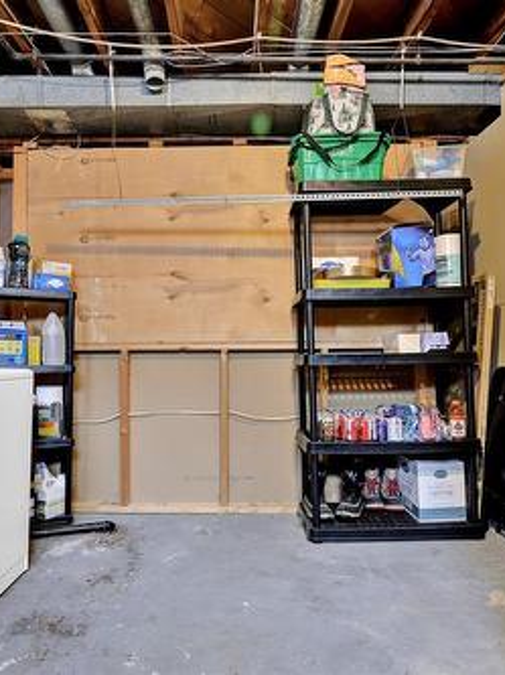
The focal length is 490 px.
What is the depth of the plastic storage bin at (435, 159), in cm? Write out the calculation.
Edges: (412, 162), (465, 161)
Real size ~ 27.7 cm
Size in the image = sqrt((465 - 412)**2 + (162 - 161)**2) = 53 px
Depth = focal length * real size / size in the image = 490 * 27.7 / 53 = 256.1 cm
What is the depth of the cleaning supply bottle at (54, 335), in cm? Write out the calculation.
Edges: (53, 311), (54, 365)
Real size ~ 28.8 cm
Size in the image = sqrt((54 - 53)**2 + (365 - 311)**2) = 54 px
Depth = focal length * real size / size in the image = 490 * 28.8 / 54 = 261.3 cm
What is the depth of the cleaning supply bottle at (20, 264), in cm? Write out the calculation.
Edges: (19, 233), (19, 288)
Real size ~ 28.0 cm
Size in the image = 288 - 233 = 55 px
Depth = focal length * real size / size in the image = 490 * 28.0 / 55 = 249.5 cm
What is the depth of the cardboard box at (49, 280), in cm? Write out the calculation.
Edges: (32, 280), (71, 283)
Real size ~ 20.7 cm
Size in the image = sqrt((71 - 32)**2 + (283 - 280)**2) = 39 px
Depth = focal length * real size / size in the image = 490 * 20.7 / 39 = 260.1 cm
